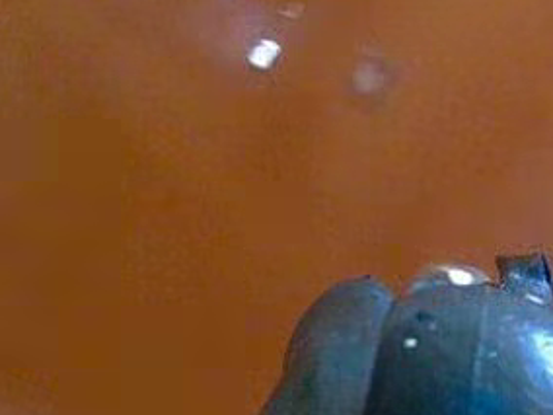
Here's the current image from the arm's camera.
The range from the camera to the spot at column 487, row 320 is 6 cm.
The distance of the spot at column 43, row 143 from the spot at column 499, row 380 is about 91 cm.
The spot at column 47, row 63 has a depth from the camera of 93 cm.
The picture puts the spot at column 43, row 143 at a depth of 92 cm.
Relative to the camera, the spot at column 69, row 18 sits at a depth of 92 cm.
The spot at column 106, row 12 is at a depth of 90 cm.
